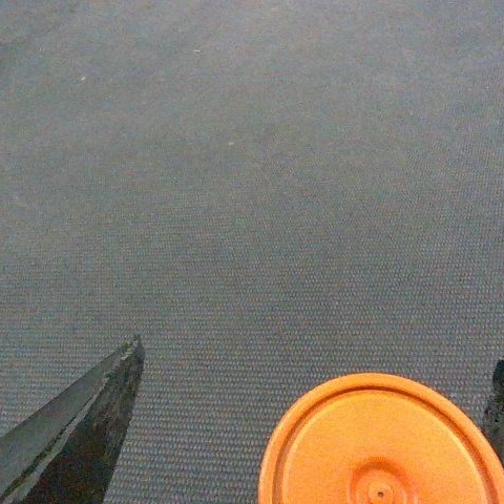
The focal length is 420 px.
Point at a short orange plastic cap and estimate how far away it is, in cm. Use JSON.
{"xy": [385, 446], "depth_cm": 7.9}
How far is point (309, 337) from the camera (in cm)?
18.5
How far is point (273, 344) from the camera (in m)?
0.185
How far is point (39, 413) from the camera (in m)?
0.078
